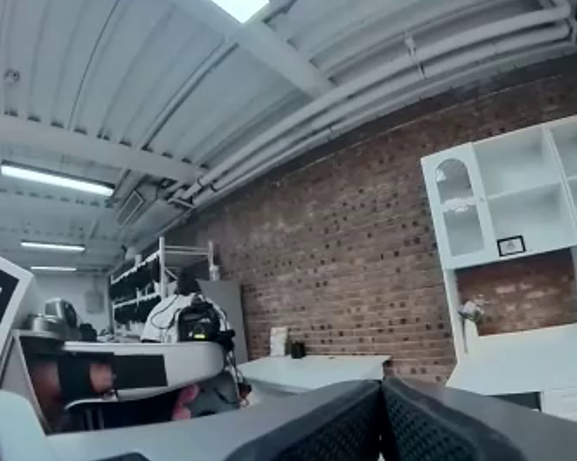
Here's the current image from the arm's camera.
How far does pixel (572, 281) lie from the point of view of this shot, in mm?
818 mm
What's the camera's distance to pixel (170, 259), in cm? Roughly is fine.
294 cm
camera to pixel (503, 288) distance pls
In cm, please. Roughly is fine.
110 cm
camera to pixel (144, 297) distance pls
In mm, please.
2796 mm
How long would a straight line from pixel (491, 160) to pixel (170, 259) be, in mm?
3064 mm
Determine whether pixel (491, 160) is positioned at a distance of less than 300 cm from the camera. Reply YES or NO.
YES
